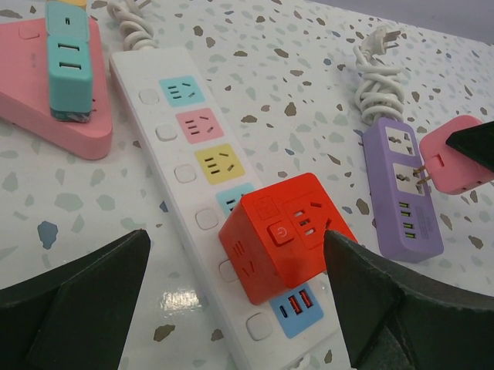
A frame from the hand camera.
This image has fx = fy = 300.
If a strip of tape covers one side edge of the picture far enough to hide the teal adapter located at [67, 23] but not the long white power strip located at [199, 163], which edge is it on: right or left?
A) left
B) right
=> A)
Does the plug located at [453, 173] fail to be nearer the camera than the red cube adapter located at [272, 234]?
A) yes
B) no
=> A)
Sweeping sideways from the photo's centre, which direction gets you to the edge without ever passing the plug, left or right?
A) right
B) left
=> B)
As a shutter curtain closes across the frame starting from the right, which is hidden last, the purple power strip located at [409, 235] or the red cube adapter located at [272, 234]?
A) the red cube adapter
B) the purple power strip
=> A)
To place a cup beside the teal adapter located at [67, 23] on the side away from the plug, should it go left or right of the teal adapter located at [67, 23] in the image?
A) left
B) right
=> A)
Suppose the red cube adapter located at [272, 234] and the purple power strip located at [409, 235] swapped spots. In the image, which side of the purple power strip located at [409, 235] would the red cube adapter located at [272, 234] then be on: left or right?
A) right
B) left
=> A)
